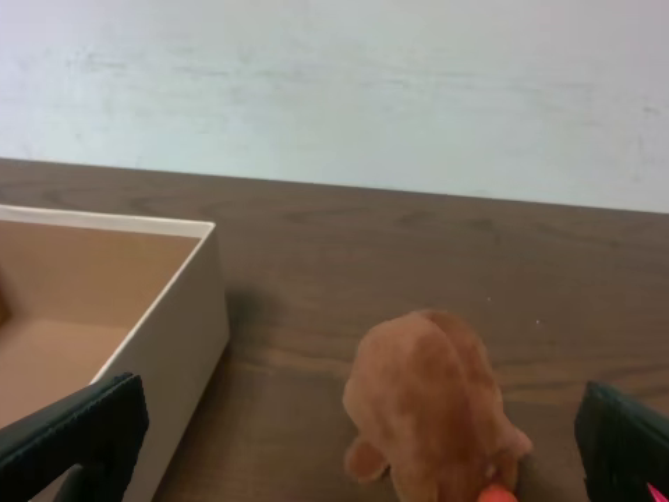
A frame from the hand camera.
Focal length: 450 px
<question>please estimate depth for the point at (113, 50)
Tell me briefly.</question>
<answer>That's 56.9 centimetres.</answer>
<question>please estimate depth for the point at (112, 124)
Tell me briefly.</question>
<answer>That's 62.1 centimetres.</answer>
<question>please estimate depth for the point at (365, 177)
Tell me briefly.</question>
<answer>That's 60.5 centimetres.</answer>
